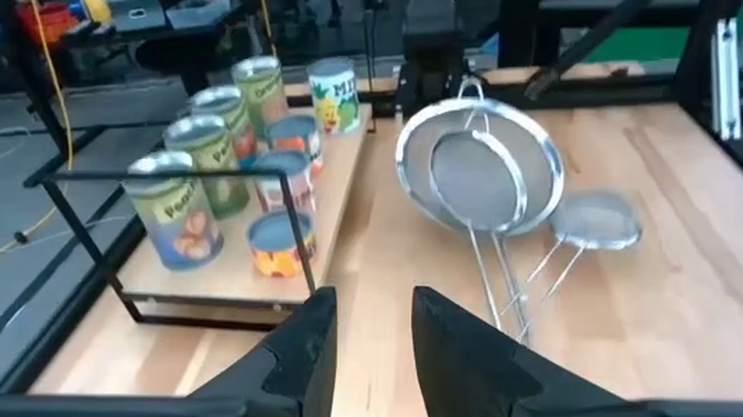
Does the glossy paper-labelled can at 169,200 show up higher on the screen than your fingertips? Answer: yes
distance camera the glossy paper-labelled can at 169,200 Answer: 40.4 cm
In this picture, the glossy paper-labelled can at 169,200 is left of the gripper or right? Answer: left
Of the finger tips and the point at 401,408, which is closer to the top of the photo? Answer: the finger tips
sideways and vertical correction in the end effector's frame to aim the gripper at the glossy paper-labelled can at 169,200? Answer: left 15.6 cm and down 6.1 cm
